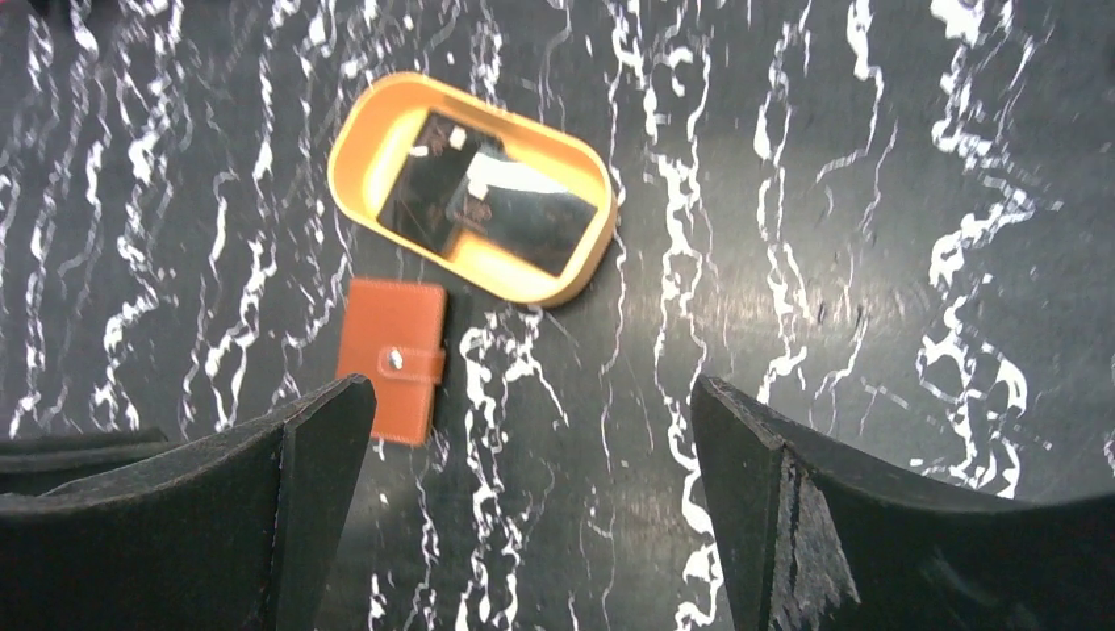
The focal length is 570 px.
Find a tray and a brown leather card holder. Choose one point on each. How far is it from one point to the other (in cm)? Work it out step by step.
Tray: pixel (388, 112), depth ≈ 39.4 cm
Brown leather card holder: pixel (392, 327), depth ≈ 37.9 cm
Difference across the image ≈ 15.0 cm
Depth difference = 39.4 - 37.9 = 1.5 cm
Straight-line distance = sqrt(difference across the image^2 + depth difference^2) = sqrt(15.0^2 + 1.5^2) = 15.1 cm
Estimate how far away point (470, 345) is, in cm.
38.7
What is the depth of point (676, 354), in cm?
35.3
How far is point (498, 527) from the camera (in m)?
0.370
